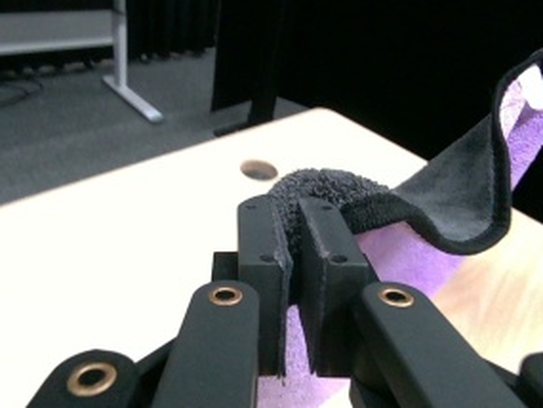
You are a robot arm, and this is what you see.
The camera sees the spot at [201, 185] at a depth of 19.0 inches.
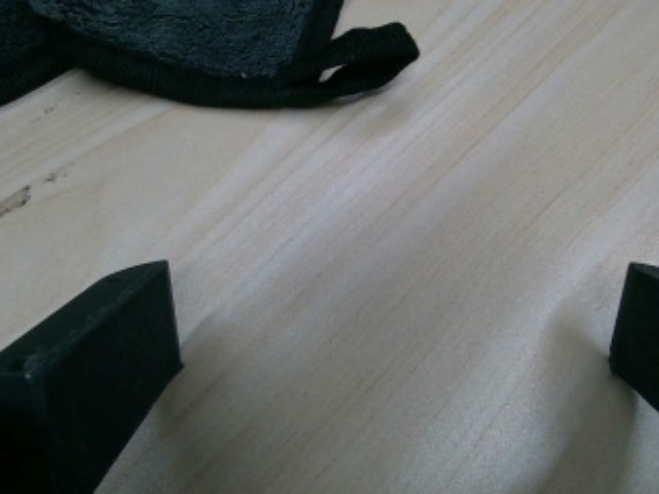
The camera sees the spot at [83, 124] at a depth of 5.2 inches.
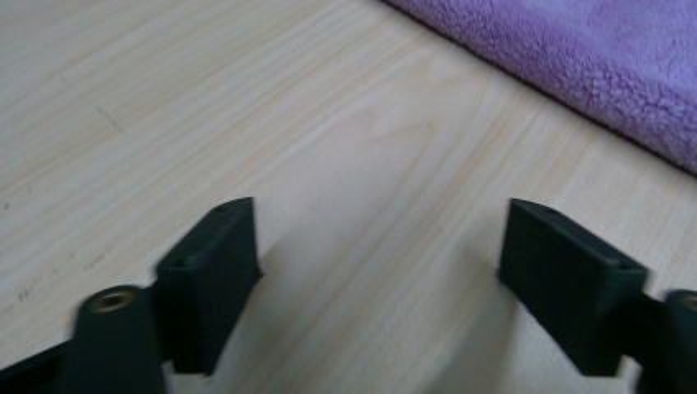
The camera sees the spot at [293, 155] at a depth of 5.0 inches.
